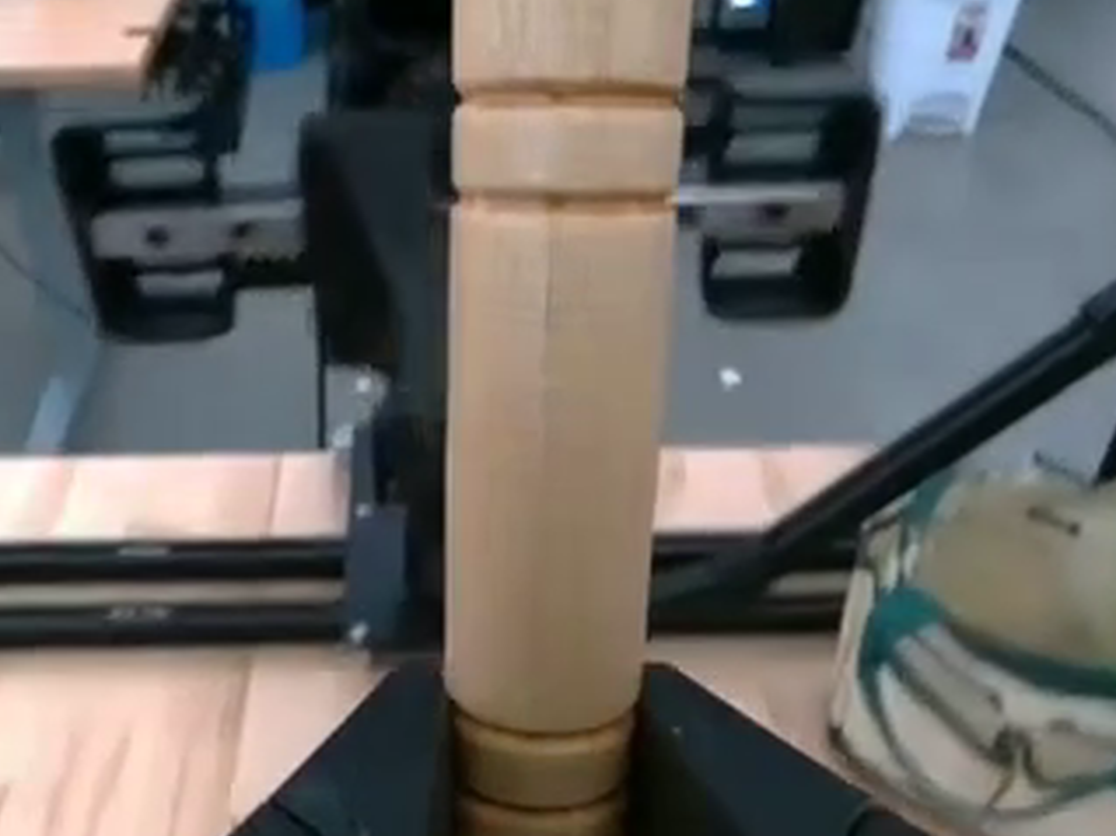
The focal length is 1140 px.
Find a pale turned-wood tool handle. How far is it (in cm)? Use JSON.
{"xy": [571, 15], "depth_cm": 7.7}
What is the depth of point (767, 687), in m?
0.62
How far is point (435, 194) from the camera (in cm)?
22.7
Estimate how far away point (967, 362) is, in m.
2.58
